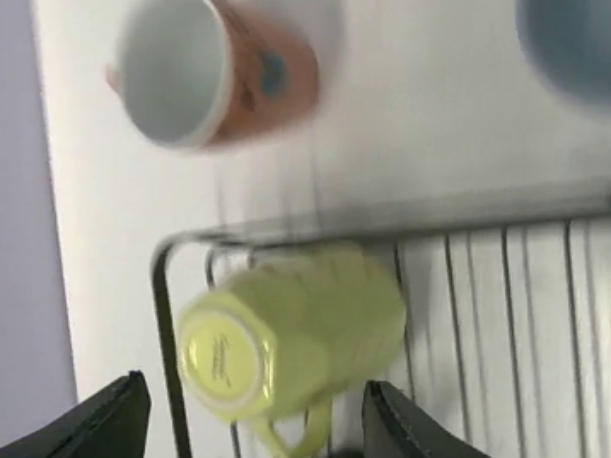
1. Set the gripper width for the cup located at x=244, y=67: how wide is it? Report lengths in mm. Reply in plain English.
A gripper closing on the cup located at x=244, y=67 needs an opening of about 106 mm.
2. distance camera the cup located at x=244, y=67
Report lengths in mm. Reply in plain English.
The distance between the lens and the cup located at x=244, y=67 is 323 mm.
